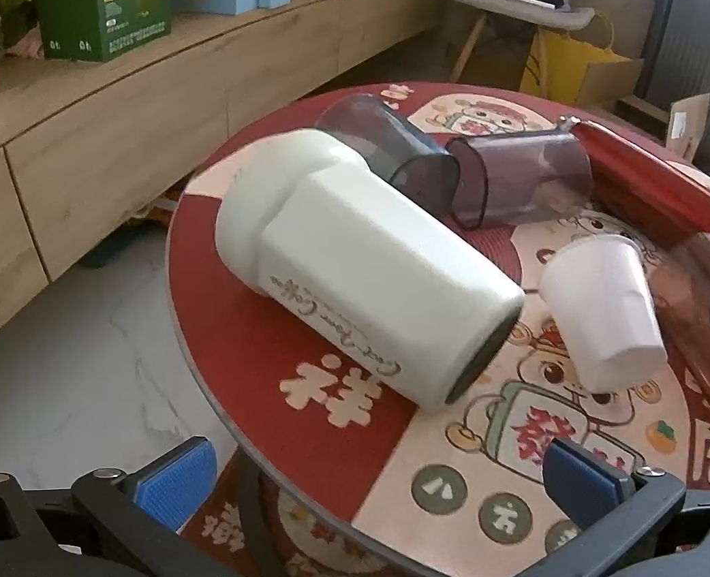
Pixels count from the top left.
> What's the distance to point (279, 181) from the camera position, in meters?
0.227 m
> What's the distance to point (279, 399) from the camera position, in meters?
0.236 m
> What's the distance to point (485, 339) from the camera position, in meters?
0.194 m
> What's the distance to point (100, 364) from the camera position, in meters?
0.799 m
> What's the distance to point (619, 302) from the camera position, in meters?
0.228 m
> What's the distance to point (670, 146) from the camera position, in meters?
1.148 m
